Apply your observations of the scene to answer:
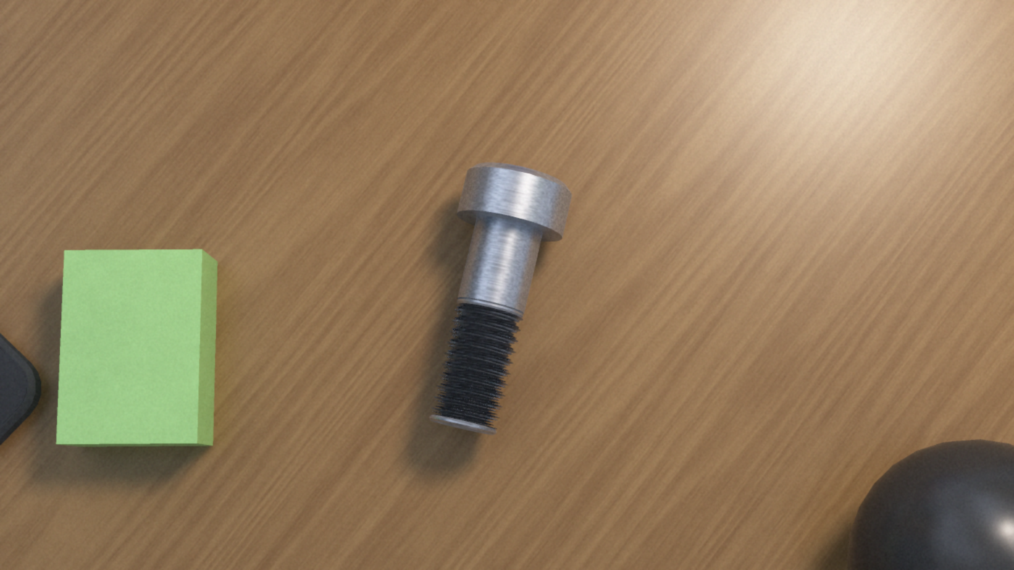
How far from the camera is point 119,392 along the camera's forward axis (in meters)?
0.38

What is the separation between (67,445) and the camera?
1.263 feet

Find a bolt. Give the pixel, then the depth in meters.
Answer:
[495,283], 0.379 meters

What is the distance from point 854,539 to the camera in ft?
1.18

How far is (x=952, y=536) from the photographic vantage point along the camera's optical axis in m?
0.33

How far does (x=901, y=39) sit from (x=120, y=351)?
24.8cm

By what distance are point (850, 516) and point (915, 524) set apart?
5.5 centimetres

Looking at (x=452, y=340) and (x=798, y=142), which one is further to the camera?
(x=798, y=142)

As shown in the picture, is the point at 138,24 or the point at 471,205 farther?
the point at 138,24

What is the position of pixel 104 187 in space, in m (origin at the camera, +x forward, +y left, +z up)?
(0.409, 0.120, 0.029)

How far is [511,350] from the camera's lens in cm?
38.3

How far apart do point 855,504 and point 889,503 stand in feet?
0.15

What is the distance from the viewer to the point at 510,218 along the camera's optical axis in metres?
0.38

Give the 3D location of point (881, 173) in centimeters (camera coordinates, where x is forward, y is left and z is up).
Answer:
(41.0, -11.2, 3.3)

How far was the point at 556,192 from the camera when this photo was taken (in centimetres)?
38.2

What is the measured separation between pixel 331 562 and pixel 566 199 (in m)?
0.12

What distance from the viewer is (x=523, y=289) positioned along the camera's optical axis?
0.38m
